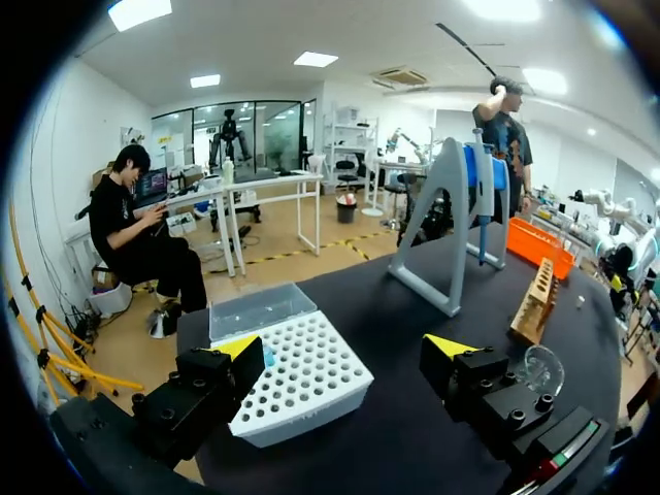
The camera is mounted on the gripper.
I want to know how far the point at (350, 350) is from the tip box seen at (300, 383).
6 cm
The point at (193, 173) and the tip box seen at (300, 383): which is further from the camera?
the point at (193, 173)
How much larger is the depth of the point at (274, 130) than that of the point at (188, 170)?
185 cm
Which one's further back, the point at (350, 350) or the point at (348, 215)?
the point at (348, 215)
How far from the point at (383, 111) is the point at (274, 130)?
279 cm
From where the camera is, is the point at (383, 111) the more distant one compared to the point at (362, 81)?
yes
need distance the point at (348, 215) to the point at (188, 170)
296 cm
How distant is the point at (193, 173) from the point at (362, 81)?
391 cm
